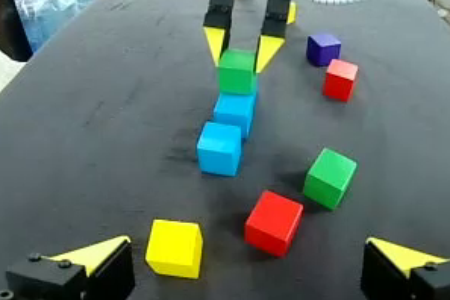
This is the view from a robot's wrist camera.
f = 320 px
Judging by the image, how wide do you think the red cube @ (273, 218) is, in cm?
3.1

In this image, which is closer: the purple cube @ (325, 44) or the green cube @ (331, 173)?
green cube

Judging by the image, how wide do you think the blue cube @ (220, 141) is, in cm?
3.5

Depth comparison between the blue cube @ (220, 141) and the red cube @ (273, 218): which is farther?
blue cube

